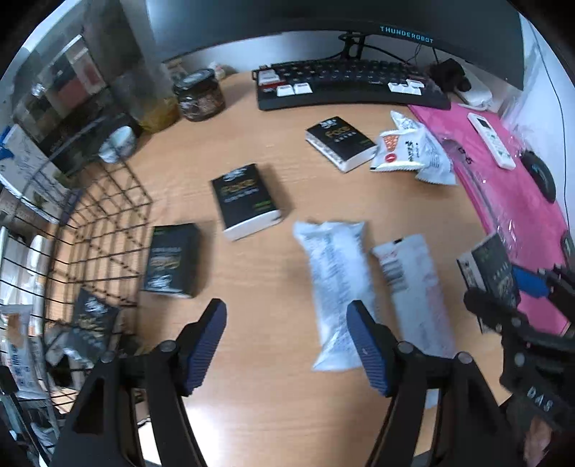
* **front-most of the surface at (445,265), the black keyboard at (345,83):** surface at (445,265)
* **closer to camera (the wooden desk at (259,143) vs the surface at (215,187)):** surface at (215,187)
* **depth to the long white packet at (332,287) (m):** 0.14
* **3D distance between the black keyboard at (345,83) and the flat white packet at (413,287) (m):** 0.27
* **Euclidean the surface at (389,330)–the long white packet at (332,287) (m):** 0.06
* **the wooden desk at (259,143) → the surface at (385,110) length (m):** 0.19
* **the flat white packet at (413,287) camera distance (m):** 0.15
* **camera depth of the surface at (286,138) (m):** 0.23
